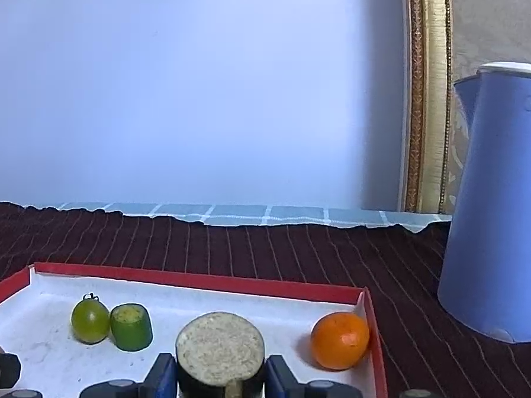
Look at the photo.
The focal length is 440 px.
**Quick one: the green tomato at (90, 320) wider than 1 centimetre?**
yes

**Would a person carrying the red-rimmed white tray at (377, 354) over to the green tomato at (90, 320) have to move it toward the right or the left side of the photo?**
left

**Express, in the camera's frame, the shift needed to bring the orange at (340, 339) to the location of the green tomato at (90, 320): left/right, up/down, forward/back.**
18 centimetres to the left / 1 centimetre up / 4 centimetres forward

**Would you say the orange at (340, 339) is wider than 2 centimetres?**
yes

